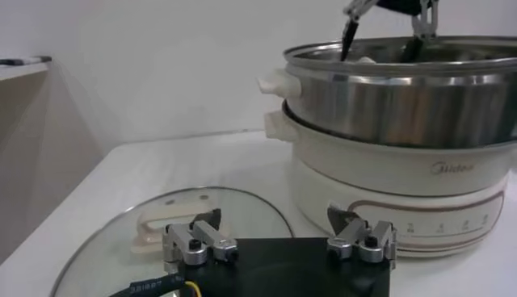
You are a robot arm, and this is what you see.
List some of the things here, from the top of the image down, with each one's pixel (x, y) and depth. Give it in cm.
black pen: [39, 59], 55.9 cm
stainless steel steamer pot: [461, 91], 20.8 cm
white electric cooker: [439, 202], 26.3 cm
glass pot lid: [128, 249], 34.5 cm

